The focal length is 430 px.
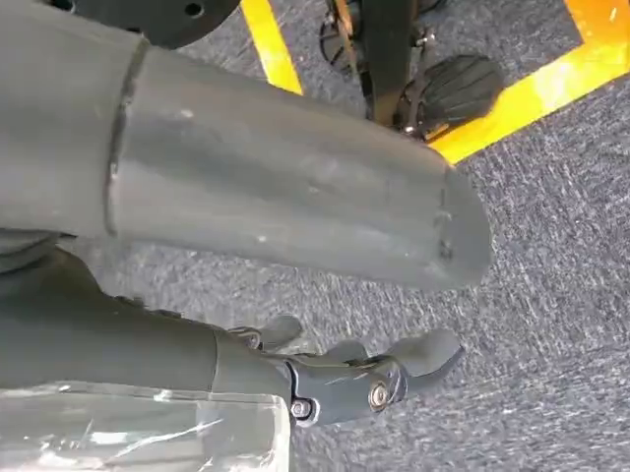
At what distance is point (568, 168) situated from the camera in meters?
0.551

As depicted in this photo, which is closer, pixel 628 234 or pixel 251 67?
pixel 628 234

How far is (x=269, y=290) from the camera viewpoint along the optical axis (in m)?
0.852

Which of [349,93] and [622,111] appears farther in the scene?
[349,93]

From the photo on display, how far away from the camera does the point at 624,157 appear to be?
1.684 ft

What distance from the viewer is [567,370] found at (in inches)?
21.58

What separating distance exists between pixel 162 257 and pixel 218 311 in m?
0.222

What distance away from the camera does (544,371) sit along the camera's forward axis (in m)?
0.564

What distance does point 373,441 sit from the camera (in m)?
0.718

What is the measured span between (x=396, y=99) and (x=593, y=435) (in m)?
0.509

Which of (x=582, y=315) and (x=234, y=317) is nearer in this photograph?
(x=582, y=315)

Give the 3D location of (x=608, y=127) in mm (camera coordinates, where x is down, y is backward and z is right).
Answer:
(-142, -523, 382)

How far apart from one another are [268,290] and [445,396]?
388 millimetres

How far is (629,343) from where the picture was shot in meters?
0.508

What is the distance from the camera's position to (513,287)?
1.937 feet

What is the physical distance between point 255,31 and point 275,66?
0.306 ft

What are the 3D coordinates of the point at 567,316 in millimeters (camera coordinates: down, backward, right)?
(109, -549, 342)

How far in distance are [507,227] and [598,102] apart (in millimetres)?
200

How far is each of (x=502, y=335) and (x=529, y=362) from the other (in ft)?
0.162

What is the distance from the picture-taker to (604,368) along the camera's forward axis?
1.716ft

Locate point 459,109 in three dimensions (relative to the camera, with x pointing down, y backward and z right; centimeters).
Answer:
(-18.8, -61.8, 21.5)
